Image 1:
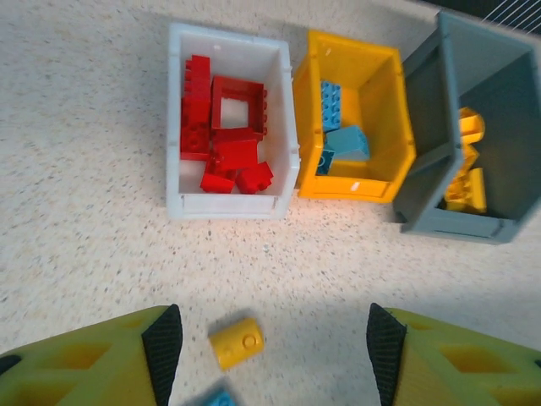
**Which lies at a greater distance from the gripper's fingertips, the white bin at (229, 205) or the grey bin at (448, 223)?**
The grey bin.

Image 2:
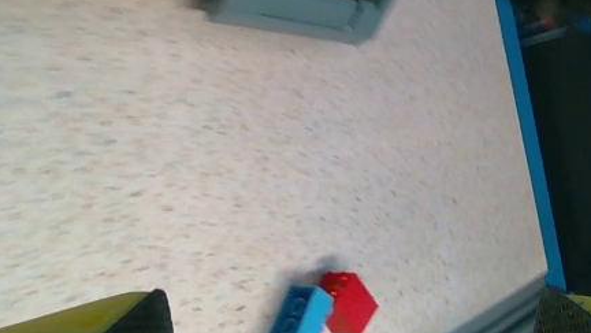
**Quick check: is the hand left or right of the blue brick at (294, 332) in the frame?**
Right.

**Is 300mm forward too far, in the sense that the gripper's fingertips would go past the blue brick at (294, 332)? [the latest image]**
Yes.

